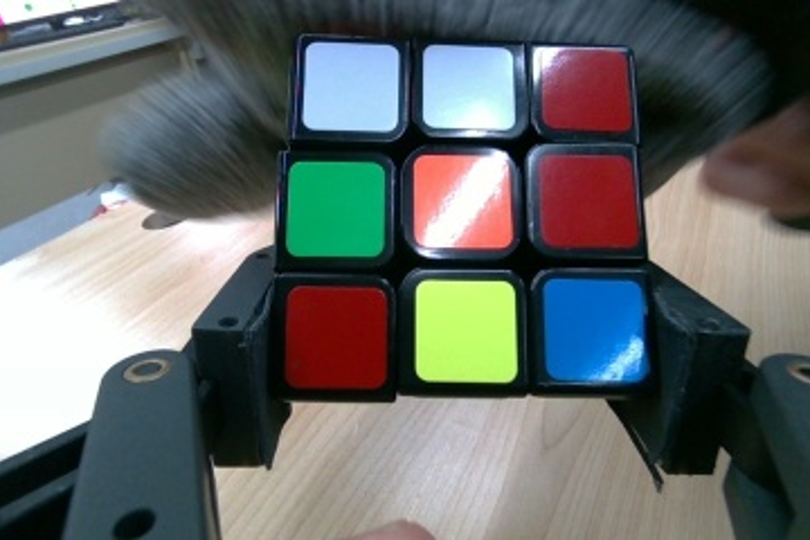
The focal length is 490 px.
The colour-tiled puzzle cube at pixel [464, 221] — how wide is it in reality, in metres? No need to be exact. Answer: 0.06
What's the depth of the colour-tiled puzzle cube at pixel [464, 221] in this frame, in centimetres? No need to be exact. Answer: 8
